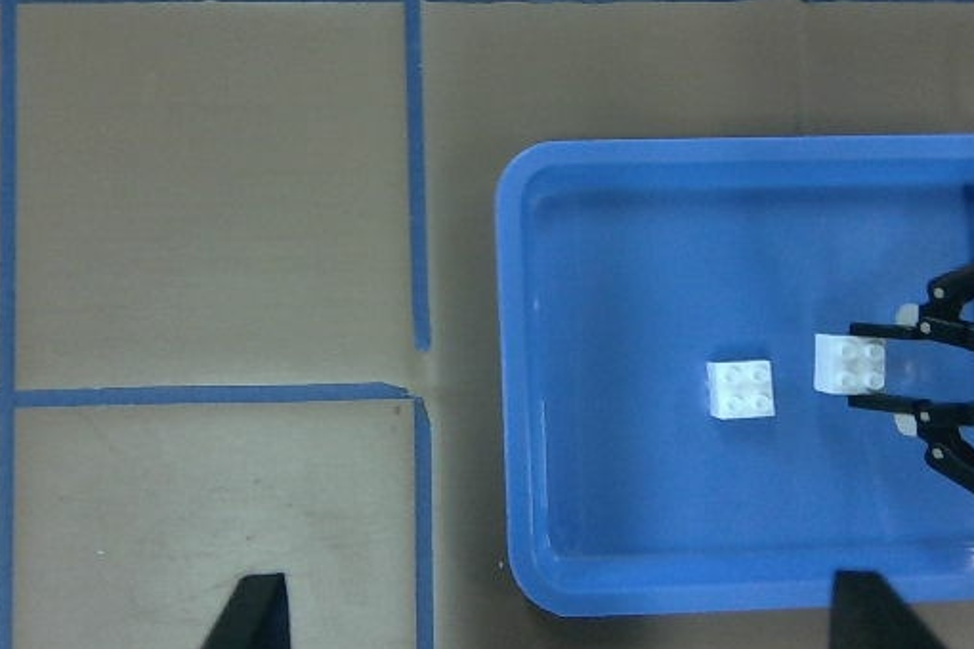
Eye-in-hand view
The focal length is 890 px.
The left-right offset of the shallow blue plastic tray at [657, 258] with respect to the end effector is 83 mm to the right.
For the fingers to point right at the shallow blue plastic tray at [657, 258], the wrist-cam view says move up.
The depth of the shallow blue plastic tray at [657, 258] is 535 mm.
